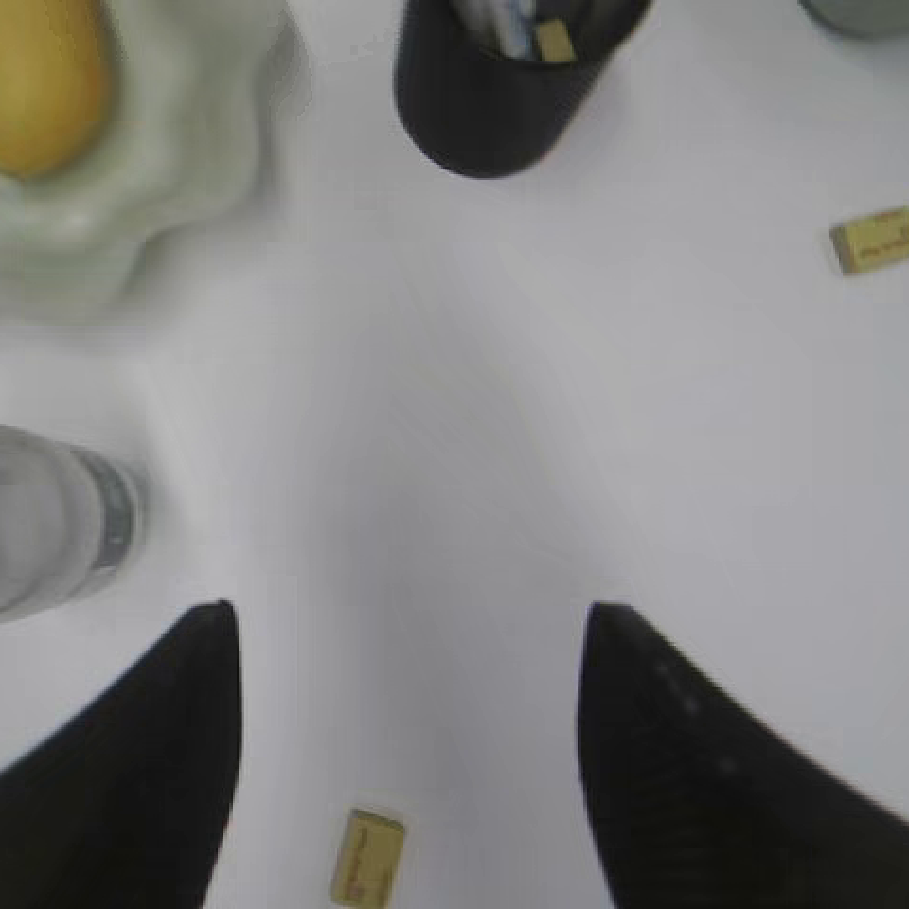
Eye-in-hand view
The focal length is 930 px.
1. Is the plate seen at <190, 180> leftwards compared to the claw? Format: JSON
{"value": true}
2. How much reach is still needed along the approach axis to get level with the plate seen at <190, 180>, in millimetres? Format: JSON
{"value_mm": 259}
